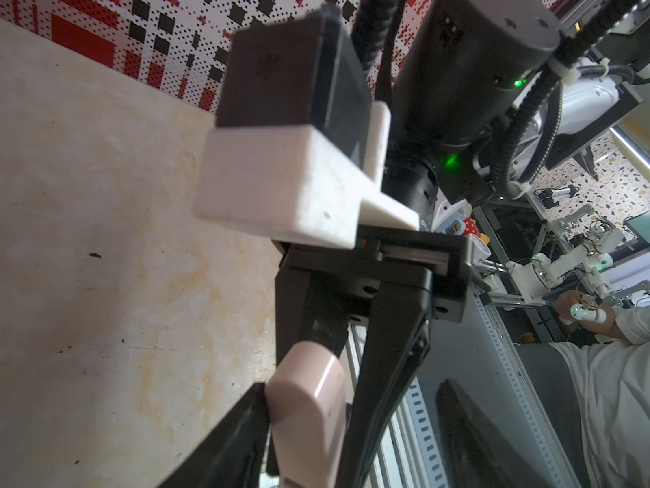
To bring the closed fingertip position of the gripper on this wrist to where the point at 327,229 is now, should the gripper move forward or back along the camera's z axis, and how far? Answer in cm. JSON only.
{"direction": "back", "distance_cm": 3.1}

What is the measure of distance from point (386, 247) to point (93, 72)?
476 mm

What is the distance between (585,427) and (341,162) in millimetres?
1119

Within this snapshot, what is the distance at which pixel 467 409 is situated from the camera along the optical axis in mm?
75

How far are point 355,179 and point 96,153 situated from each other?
38.8 centimetres

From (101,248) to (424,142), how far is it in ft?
1.040

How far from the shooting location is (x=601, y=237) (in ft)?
2.632

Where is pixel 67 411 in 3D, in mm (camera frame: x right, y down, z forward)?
(-190, 116, 230)

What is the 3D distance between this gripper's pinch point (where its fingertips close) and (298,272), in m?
0.059

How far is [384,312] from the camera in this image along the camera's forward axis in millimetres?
112

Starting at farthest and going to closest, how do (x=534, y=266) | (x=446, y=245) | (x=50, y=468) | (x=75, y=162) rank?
(x=534, y=266) > (x=75, y=162) > (x=50, y=468) > (x=446, y=245)

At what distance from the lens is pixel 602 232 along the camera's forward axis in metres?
0.811

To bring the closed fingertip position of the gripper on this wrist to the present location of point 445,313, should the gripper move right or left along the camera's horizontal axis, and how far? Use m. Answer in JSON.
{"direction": "right", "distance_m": 0.049}

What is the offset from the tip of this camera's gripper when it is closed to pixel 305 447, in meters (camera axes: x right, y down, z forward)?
(-0.016, 0.015, 0.002)

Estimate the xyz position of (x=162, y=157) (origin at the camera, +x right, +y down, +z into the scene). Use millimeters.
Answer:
(-212, -108, 391)

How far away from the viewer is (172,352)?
0.937 ft

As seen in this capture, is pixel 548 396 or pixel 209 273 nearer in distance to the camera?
pixel 209 273

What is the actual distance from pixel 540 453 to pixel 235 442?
74.2cm

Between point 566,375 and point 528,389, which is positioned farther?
point 566,375

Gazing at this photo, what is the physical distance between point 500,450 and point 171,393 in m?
0.285

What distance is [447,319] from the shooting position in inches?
5.23

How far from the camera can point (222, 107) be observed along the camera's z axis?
6.7cm

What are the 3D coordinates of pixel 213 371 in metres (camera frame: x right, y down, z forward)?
(-0.111, 0.120, 0.295)

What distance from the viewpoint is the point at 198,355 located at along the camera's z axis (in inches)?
11.66

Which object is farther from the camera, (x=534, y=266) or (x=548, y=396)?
(x=534, y=266)

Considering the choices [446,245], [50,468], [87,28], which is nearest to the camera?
[446,245]

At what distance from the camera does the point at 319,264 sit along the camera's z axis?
130 millimetres
